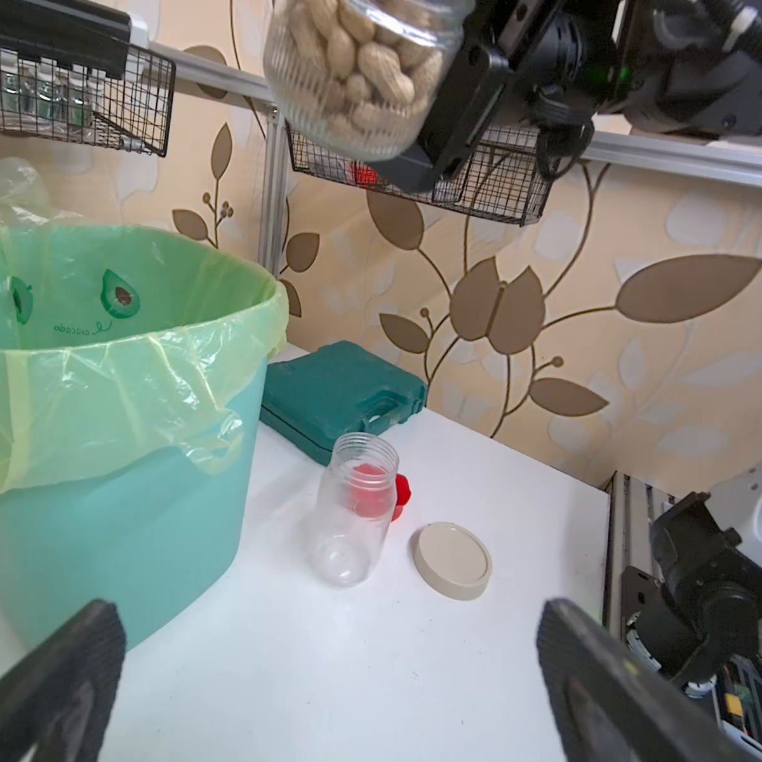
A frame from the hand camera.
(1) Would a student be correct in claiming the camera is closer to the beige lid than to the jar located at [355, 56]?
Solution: no
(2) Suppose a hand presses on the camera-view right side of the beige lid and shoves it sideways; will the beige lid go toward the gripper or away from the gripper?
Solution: toward the gripper
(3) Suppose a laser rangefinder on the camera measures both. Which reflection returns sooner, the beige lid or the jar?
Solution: the jar
